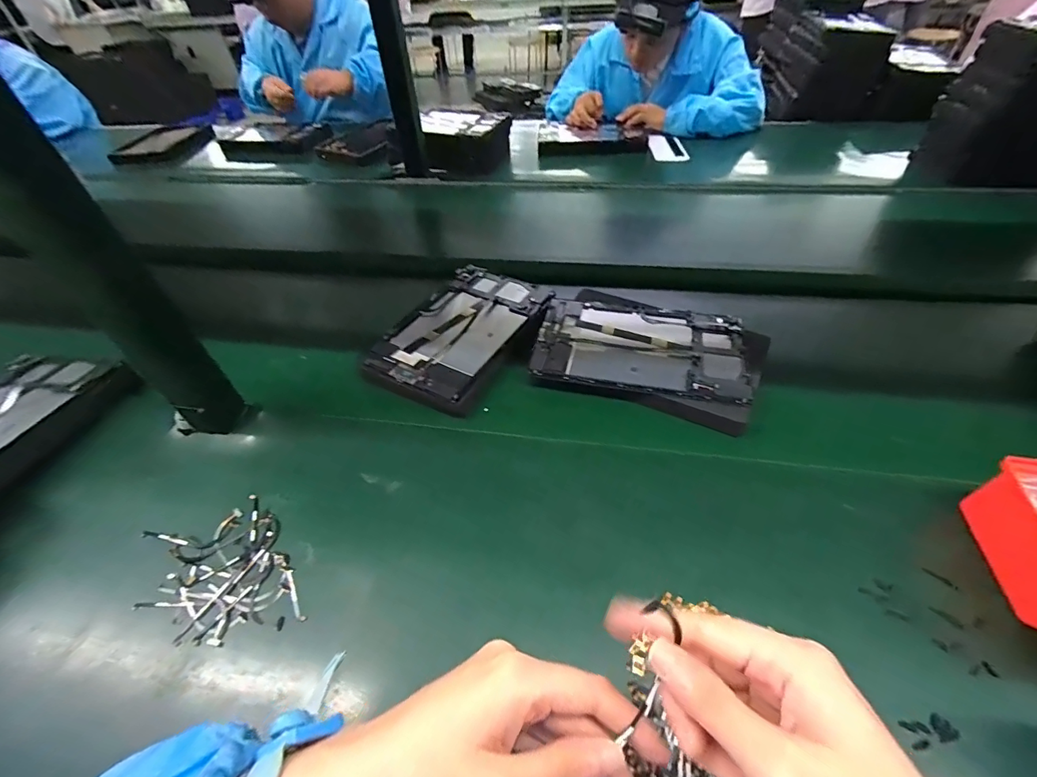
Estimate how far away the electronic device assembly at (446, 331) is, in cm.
57.3
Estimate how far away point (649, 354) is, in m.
0.52
